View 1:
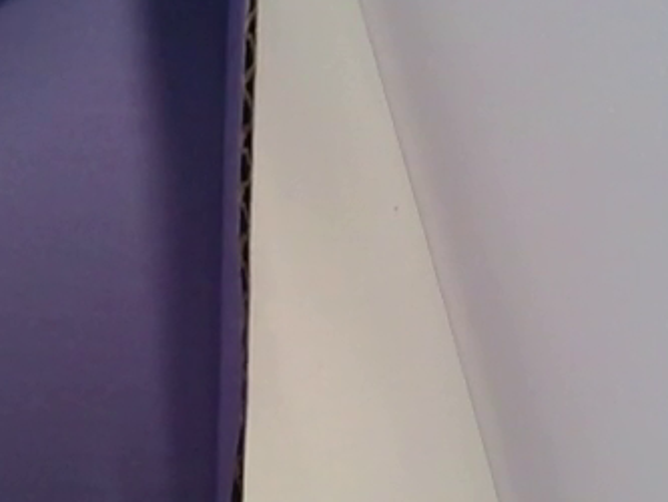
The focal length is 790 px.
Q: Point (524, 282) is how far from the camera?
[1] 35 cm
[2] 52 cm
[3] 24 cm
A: [2]
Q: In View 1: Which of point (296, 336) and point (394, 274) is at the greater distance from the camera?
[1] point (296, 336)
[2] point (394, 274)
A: [2]
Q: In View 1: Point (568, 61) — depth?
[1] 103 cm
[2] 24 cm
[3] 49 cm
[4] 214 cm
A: [3]
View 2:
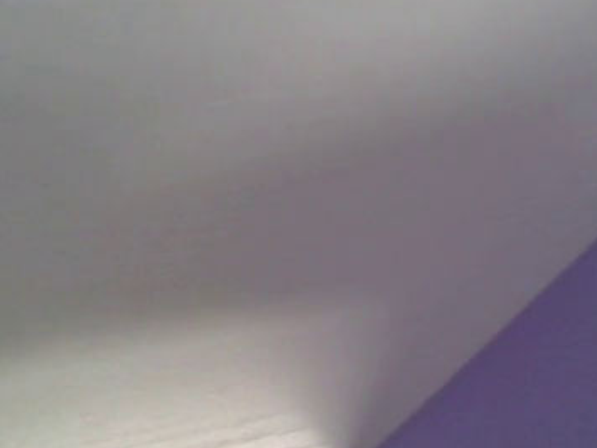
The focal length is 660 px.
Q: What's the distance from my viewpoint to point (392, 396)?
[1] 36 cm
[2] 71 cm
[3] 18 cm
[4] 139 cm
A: [3]
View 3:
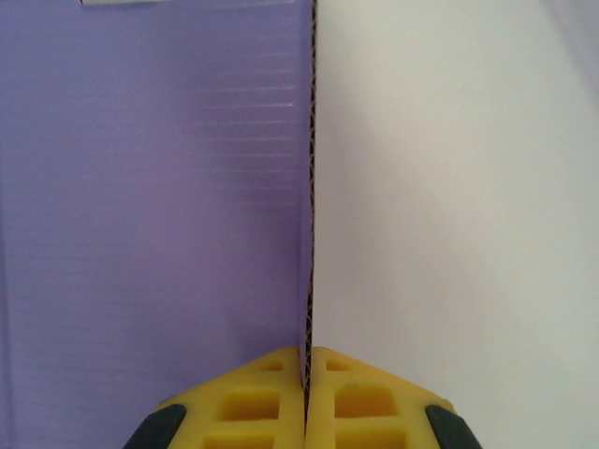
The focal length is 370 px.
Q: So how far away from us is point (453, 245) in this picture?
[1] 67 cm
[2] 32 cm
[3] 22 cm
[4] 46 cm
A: [3]
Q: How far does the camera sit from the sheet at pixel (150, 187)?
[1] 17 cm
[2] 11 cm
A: [2]
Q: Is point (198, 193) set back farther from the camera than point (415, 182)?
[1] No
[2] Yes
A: [1]
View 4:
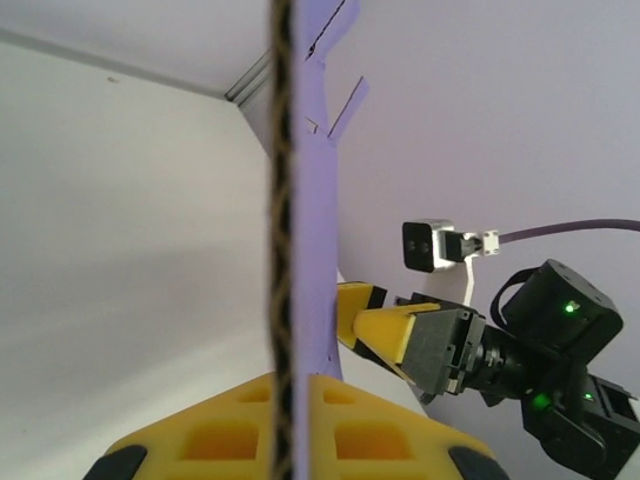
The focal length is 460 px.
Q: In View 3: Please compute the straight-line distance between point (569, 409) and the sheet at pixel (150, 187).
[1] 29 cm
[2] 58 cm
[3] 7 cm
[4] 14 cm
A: [1]
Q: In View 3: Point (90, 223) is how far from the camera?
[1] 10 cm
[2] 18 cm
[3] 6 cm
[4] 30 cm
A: [1]
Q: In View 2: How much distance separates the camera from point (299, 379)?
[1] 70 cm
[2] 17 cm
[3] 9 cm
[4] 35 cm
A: [2]
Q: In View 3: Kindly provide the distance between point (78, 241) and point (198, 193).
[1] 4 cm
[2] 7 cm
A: [1]
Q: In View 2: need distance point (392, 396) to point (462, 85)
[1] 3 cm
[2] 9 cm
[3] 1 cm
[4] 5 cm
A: [2]
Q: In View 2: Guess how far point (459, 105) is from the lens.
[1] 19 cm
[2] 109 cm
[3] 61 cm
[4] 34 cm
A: [1]
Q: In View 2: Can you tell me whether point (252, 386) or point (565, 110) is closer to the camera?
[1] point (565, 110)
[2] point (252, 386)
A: [2]
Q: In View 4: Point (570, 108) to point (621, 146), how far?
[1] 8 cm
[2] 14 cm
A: [1]
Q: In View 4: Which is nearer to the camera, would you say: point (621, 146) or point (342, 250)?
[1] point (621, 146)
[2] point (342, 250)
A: [1]
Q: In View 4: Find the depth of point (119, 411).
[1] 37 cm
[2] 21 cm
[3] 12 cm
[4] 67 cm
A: [1]
